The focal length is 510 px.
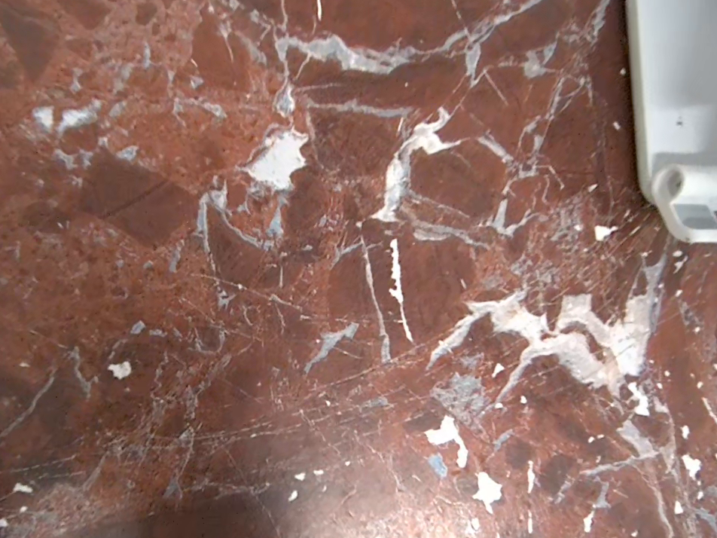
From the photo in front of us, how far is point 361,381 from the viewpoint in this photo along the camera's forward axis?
0.166 meters

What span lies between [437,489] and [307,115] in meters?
0.122

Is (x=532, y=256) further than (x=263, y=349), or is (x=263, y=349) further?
(x=532, y=256)

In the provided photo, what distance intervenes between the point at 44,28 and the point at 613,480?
0.234 m

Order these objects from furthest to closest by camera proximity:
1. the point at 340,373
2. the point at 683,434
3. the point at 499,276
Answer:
the point at 683,434, the point at 499,276, the point at 340,373

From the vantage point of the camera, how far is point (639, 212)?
0.208 meters

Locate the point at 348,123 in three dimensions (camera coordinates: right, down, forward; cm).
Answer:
(-0.5, -4.4, 17.2)

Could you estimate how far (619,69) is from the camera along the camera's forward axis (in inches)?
8.29

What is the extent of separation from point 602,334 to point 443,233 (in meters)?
0.069

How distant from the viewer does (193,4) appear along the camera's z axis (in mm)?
157

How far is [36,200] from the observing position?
13.6 centimetres

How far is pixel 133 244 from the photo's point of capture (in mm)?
145

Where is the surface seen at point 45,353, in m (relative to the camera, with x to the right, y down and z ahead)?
(-0.092, 0.023, 0.133)

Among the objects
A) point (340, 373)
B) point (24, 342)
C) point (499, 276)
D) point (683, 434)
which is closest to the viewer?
point (24, 342)

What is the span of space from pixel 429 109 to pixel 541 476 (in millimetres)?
124

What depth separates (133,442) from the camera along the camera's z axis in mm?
140

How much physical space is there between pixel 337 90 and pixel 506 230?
7.3 centimetres

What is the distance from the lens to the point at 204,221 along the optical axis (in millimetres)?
153

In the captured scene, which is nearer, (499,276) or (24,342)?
(24,342)

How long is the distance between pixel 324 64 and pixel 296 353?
0.088 meters

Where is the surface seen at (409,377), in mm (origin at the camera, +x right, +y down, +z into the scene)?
(15, 34, 172)

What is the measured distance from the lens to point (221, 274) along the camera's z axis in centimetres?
15.3
